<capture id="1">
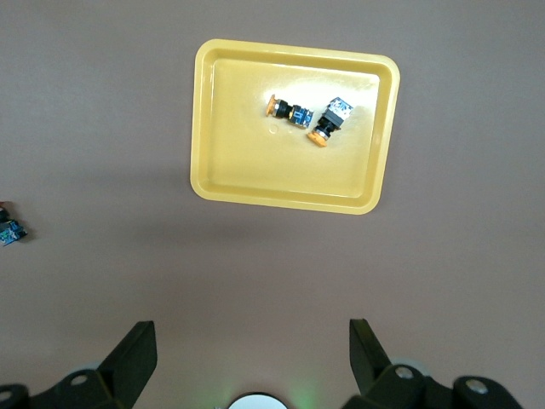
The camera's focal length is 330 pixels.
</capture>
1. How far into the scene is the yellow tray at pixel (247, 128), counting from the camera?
About 57.8 cm.
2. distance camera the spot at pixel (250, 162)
About 59.2 cm.
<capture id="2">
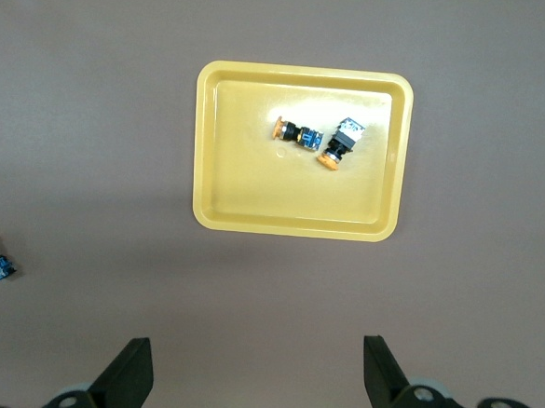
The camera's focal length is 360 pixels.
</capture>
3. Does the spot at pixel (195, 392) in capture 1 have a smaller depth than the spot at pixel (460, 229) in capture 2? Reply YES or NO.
NO.
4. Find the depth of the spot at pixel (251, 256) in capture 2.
About 62.3 cm.
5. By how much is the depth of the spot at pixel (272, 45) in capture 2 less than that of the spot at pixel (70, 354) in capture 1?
12.2 cm.
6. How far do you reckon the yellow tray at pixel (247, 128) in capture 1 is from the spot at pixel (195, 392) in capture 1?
About 56.7 cm.
